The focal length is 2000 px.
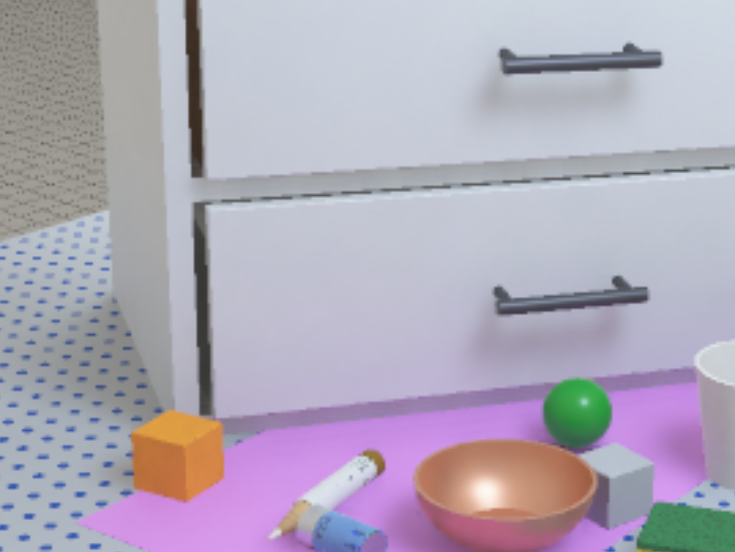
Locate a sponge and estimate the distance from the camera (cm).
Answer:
(714, 550), 114.7 cm

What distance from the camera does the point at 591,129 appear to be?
1339 millimetres

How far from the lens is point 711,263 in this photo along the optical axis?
55.04 inches

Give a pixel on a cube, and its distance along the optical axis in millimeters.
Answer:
[618, 485], 1221 millimeters

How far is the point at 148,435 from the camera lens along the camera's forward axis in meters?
1.269

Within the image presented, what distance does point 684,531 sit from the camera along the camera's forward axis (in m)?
1.170

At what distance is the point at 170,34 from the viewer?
1.260m

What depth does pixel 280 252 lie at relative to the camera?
4.312 feet

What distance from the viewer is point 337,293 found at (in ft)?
4.377

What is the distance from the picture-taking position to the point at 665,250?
1385 mm
